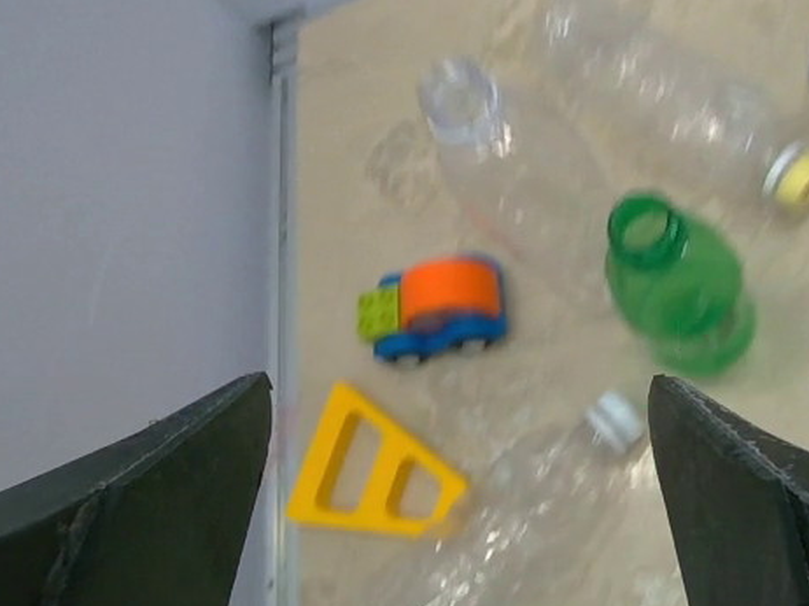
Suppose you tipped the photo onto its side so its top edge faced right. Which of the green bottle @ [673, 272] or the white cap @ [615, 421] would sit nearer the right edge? the green bottle
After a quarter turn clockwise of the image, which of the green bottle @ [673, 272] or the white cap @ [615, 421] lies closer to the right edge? the green bottle
